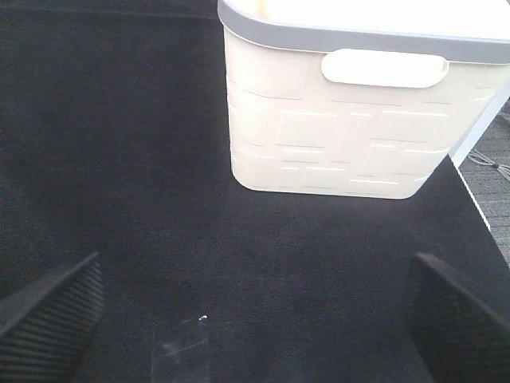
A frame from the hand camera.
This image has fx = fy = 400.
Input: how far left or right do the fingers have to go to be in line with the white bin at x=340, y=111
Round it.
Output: To be in line with the white bin at x=340, y=111, the fingertips should slide 3 inches right.
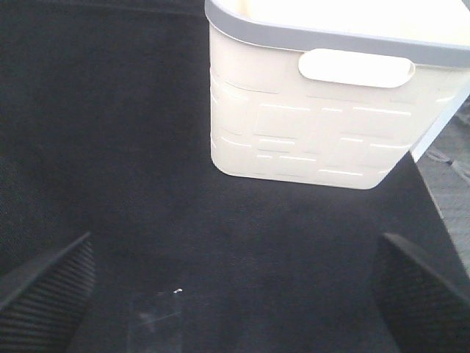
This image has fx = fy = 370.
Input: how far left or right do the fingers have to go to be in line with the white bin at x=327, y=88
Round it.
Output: To be in line with the white bin at x=327, y=88, the fingertips should slide 3 inches right.
